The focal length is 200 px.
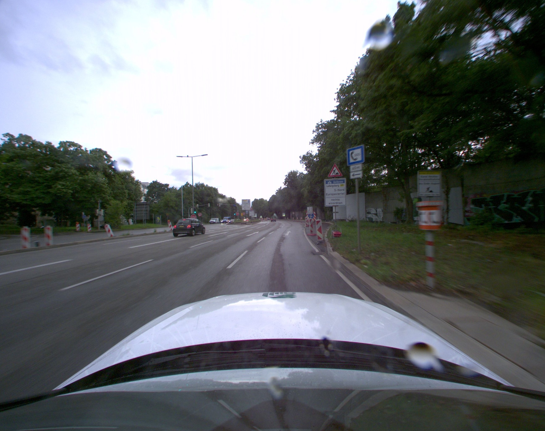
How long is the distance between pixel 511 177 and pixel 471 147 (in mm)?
8543

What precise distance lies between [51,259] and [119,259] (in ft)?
8.55

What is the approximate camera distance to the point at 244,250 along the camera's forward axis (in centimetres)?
893

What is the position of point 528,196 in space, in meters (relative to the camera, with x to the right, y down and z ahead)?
(14.81, -1.09, 11.53)

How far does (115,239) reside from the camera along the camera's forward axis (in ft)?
49.6

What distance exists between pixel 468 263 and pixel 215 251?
27.2ft

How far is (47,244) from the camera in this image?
37.7ft

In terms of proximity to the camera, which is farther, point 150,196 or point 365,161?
point 150,196

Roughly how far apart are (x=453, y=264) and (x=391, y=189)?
66.5ft

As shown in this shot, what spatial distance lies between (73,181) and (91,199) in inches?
149

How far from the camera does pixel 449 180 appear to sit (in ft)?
46.7

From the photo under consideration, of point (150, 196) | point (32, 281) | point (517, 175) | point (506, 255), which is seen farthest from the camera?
point (150, 196)

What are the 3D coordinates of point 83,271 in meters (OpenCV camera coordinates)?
(-5.45, 1.59, 6.02)

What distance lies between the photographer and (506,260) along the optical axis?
209 inches

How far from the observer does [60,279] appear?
5.22m

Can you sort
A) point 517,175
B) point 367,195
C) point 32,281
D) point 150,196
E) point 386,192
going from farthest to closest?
point 150,196, point 367,195, point 386,192, point 517,175, point 32,281

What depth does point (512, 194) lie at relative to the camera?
1226 cm

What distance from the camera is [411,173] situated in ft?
60.2

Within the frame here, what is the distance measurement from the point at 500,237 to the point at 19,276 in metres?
15.2

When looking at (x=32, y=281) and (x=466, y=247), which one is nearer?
(x=32, y=281)

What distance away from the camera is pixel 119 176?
58.4 meters

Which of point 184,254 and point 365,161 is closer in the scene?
point 365,161

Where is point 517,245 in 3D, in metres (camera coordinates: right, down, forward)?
(7.89, 0.94, 6.43)
